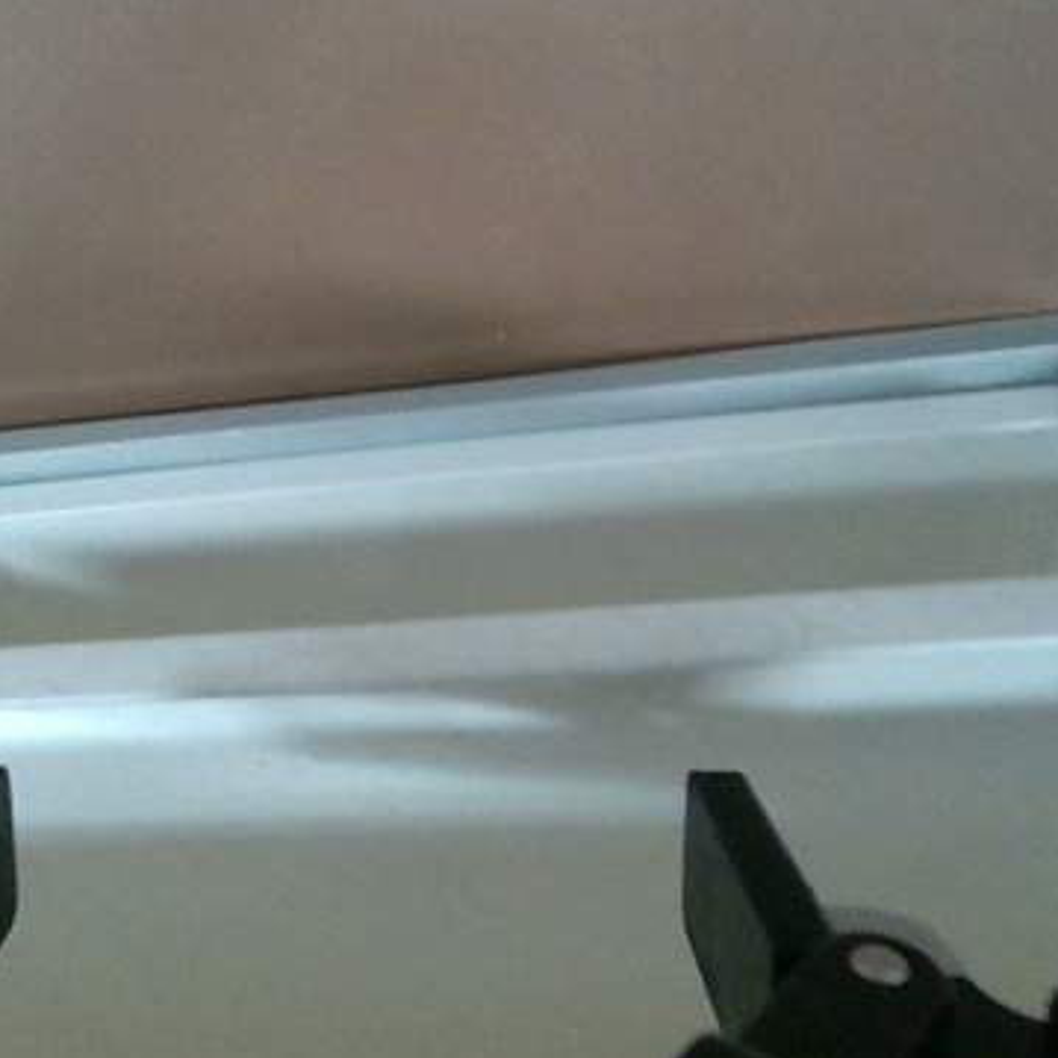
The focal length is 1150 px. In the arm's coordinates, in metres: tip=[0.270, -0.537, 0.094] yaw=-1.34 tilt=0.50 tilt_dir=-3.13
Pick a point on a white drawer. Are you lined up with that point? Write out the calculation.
White drawer: at (443, 688)
Spot straight below the gripper: (362, 770)
Offset right in the picture ≈ 0.012 m
Offset up in the picture ≈ 0.020 m
Picture right, in the arm's axes = (cos(yaw), sin(yaw)) = (cos(-1.34), sin(-1.34)) = (0.229, -0.973)
Picture up, in the arm's axes = (-sin(yaw), cos(yaw)) = (0.973, 0.229)
Move = offset right · picture right + offset up · picture up = 0.012 · (0.229, -0.973) + 0.020 · (0.973, 0.229) = (0.022, -0.007) m
Target = tip + move = (0.270, -0.537) + (0.022, -0.007) = (0.292, -0.544) m
Length of the move = √(0.022² + (-0.007)²) = 0.023 m
Lined up (within 0.02 m)? 0.023 ≥ 0.02, so no
